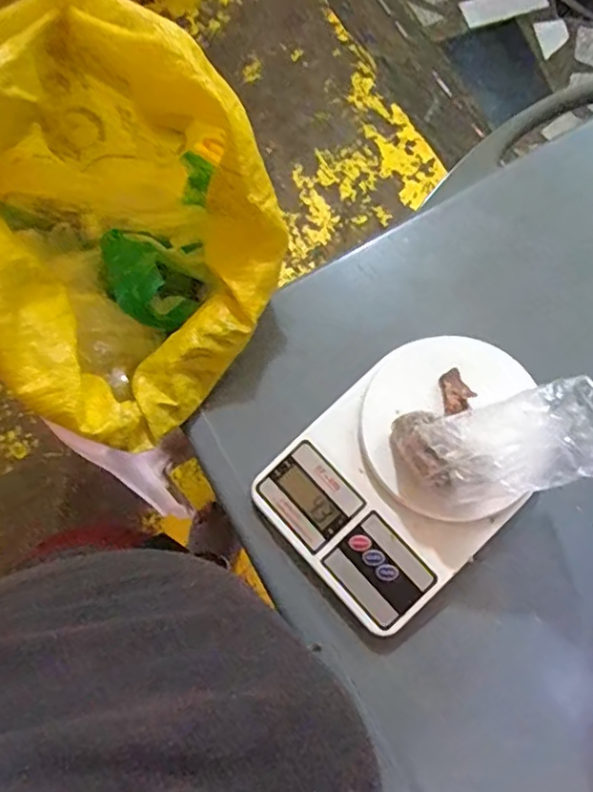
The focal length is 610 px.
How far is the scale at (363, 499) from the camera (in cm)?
45.7
